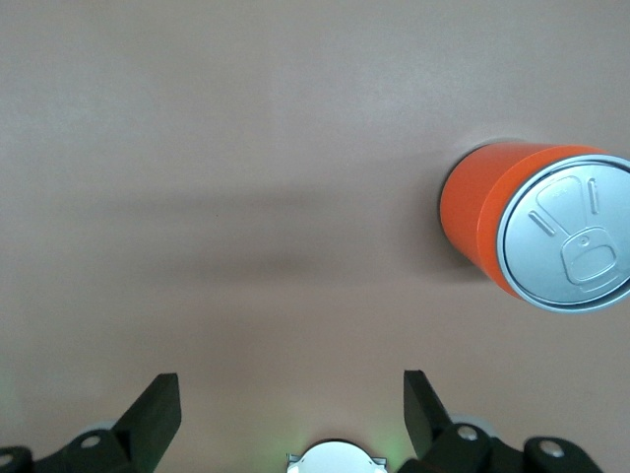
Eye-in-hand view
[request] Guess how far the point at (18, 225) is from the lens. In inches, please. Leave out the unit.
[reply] 25.1
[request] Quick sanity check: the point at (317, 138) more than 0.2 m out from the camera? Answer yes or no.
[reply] Yes.
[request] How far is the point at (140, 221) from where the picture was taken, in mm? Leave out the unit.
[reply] 622
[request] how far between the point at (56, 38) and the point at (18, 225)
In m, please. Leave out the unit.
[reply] 0.308
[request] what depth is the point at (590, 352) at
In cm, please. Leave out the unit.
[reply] 62.7
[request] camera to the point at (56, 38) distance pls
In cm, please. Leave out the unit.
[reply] 55.5
